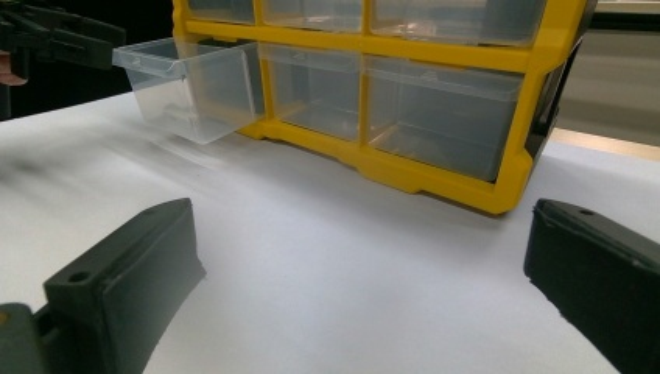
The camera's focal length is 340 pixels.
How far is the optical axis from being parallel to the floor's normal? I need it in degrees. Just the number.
57

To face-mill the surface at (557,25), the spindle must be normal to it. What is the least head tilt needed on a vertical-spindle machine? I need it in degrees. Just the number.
79

